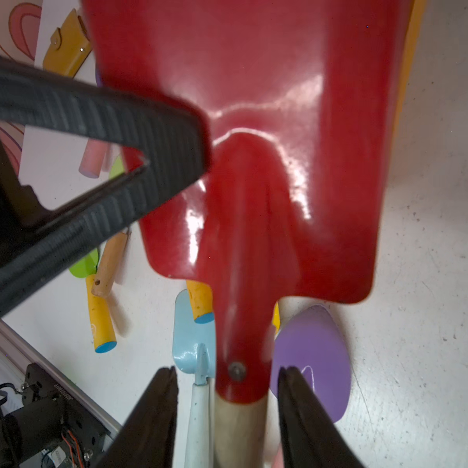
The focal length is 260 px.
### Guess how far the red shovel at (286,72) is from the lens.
Roughly 6.6 cm from the viewpoint.

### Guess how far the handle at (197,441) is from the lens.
Roughly 27.0 cm from the viewpoint.

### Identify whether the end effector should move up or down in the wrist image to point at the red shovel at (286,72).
Needs to go up.

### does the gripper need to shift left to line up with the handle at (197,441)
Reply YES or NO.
YES.

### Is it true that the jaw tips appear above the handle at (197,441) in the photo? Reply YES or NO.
YES.

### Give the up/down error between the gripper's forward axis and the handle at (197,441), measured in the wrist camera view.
You need 21.1 cm down.

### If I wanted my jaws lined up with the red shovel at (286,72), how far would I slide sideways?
Estimate: 1.2 cm right.

